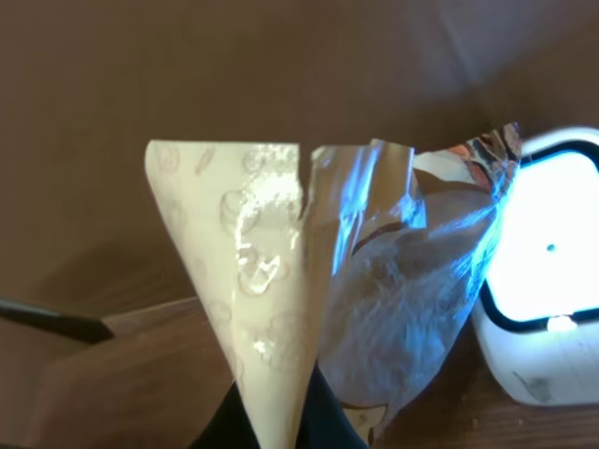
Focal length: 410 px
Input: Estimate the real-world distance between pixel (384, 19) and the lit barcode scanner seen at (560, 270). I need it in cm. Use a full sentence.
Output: The straight-line distance between pixel (384, 19) and the lit barcode scanner seen at (560, 270) is 14.8 cm.
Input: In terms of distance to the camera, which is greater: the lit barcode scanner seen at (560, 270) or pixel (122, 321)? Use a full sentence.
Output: As for the lit barcode scanner seen at (560, 270) and pixel (122, 321), the farther away is pixel (122, 321).
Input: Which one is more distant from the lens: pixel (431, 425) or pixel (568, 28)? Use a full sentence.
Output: In this photo, of pixel (431, 425) and pixel (568, 28), the more distant one is pixel (431, 425).
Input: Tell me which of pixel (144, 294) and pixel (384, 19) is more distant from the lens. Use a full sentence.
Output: Between pixel (144, 294) and pixel (384, 19), the more distant from the lens is pixel (144, 294).
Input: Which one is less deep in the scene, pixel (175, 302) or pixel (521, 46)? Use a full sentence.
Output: From the camera's viewpoint, the closer of pixel (175, 302) and pixel (521, 46) is pixel (521, 46).
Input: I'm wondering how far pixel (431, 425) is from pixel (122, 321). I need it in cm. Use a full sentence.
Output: Pixel (431, 425) lies at a distance from pixel (122, 321) of about 52.4 cm.
